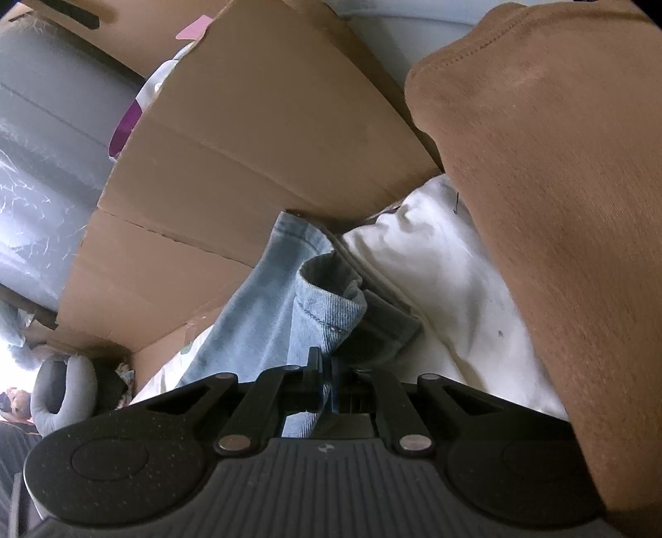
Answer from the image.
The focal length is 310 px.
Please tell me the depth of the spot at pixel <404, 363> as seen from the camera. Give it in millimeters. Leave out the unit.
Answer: 182
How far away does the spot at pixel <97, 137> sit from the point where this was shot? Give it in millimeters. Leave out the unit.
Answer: 339
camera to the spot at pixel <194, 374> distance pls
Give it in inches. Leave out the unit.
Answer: 12.6
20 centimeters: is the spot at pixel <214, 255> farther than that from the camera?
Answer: Yes
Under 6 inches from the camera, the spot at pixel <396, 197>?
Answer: No
